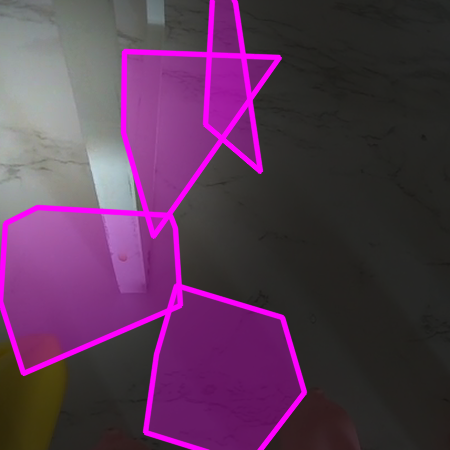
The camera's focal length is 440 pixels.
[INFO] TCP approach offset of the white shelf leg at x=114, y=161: 1.9 inches
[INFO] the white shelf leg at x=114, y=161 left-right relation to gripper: left
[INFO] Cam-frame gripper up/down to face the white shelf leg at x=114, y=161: up
